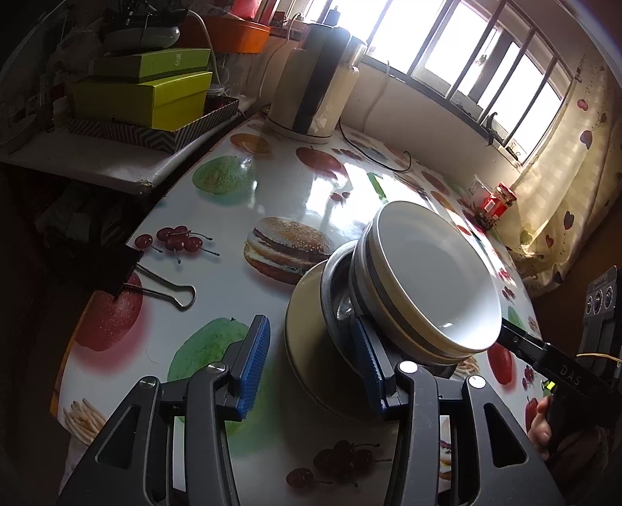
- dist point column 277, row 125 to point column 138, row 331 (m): 0.417
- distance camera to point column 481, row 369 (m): 0.227
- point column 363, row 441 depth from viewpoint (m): 0.146
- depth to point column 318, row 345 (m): 0.157
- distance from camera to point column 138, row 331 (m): 0.143
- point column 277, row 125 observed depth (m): 0.405
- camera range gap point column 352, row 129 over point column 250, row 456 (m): 0.485
